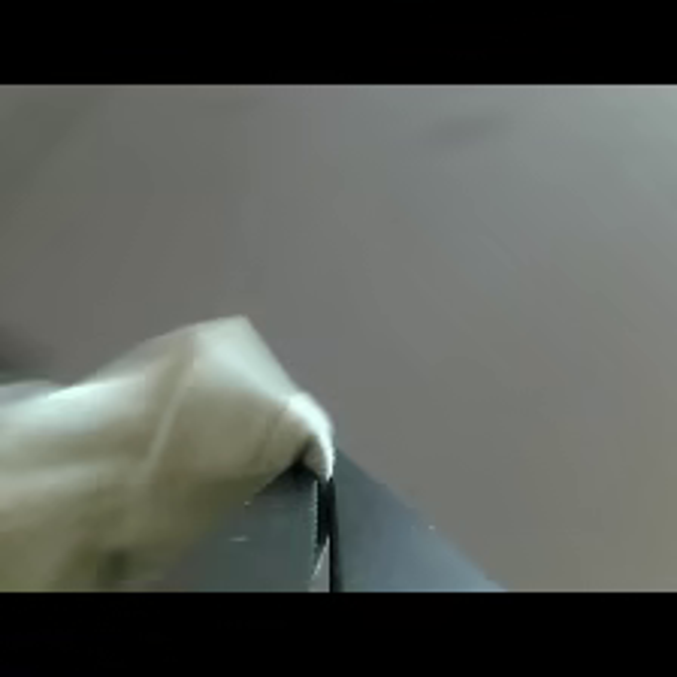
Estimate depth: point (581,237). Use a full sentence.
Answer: From the viewpoint of this photo, point (581,237) is 16.7 inches away.
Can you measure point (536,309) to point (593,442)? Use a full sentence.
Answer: The actual distance between point (536,309) and point (593,442) is close to 3.2 inches.
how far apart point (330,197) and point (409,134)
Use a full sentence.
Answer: The vector from point (330,197) to point (409,134) has a length of 2.5 inches.
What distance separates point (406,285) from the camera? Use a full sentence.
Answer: The depth of point (406,285) is 15.9 inches.
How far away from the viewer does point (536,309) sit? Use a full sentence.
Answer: The distance from the camera to point (536,309) is 16.2 inches.
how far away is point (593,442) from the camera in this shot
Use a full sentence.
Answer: The distance from the camera to point (593,442) is 16.0 inches.
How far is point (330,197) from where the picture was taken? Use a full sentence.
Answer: Point (330,197) is at a depth of 16.0 inches.
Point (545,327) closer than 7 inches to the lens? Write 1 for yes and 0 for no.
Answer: 0
